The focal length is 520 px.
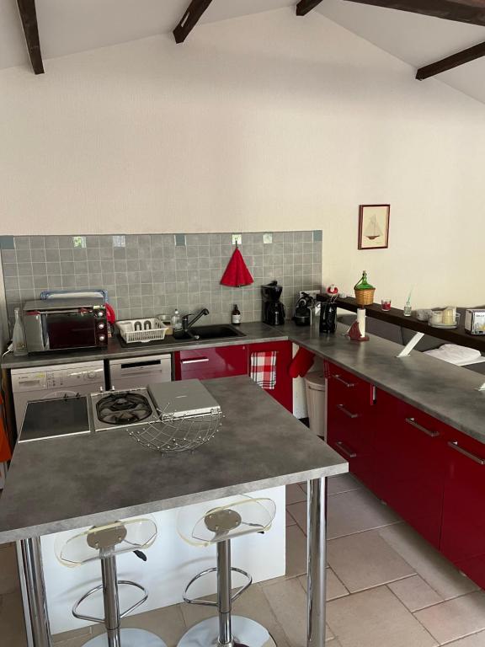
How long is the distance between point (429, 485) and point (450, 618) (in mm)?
581

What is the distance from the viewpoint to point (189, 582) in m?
2.29

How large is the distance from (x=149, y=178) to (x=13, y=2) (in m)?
1.53

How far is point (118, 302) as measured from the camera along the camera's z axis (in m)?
3.97

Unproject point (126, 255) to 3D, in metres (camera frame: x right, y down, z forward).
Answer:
(-0.88, -0.51, 3.93)

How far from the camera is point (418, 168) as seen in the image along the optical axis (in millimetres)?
4566

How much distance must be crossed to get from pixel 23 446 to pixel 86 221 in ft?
7.28

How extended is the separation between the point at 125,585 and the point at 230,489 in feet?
3.31

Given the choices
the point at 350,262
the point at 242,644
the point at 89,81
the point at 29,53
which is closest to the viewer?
the point at 242,644

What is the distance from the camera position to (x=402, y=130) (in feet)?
14.6

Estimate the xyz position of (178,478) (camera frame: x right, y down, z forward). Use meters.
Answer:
(-0.21, 0.51, 1.70)

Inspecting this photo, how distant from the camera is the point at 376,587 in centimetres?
254

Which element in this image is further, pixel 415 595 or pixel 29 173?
pixel 29 173

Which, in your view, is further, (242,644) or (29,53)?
(29,53)

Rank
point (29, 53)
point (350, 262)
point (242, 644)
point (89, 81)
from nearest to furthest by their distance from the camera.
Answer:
point (242, 644) → point (29, 53) → point (89, 81) → point (350, 262)

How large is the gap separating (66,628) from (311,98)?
3907mm

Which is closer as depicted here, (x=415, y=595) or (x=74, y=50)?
(x=415, y=595)

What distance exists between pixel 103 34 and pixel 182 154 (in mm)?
939

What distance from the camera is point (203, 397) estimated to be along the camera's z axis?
2277 millimetres

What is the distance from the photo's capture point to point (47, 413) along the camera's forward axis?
7.34 feet

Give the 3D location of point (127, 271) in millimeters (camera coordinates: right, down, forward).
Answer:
(-878, -395, 3957)

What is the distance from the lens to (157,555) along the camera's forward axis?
7.61ft

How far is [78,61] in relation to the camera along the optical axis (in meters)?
3.58
